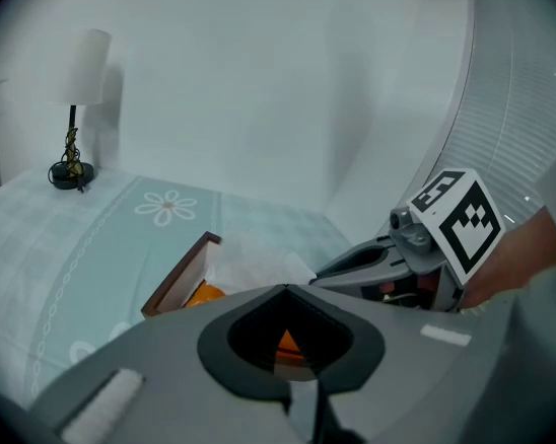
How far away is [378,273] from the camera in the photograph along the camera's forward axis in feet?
0.39

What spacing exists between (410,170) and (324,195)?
353mm

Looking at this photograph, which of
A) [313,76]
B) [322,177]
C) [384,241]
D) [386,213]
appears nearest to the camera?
[384,241]

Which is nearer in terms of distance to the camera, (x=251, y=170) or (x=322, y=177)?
(x=251, y=170)

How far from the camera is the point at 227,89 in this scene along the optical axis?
0.33 meters

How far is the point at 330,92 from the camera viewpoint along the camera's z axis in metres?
0.40

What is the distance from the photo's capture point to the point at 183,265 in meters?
0.15

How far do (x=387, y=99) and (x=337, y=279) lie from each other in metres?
0.74

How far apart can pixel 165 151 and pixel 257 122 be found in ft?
0.95

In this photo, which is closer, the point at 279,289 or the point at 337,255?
the point at 279,289

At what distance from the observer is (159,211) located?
0.32 meters

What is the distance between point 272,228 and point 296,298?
0.36 meters

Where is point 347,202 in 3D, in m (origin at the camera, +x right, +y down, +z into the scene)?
(0.294, -0.083, 0.605)

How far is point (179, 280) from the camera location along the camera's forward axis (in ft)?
0.44

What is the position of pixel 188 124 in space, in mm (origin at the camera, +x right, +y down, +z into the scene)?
(-260, -274, 357)

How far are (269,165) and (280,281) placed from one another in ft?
1.42

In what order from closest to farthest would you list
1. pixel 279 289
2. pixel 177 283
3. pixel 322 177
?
pixel 279 289, pixel 177 283, pixel 322 177

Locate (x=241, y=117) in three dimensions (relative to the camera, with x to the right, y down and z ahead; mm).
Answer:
(-110, -306, 389)

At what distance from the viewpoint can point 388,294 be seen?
11.2 cm

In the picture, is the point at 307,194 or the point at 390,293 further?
the point at 307,194

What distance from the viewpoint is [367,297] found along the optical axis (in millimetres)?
120

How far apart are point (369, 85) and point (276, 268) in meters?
0.71

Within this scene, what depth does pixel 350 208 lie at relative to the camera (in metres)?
0.59
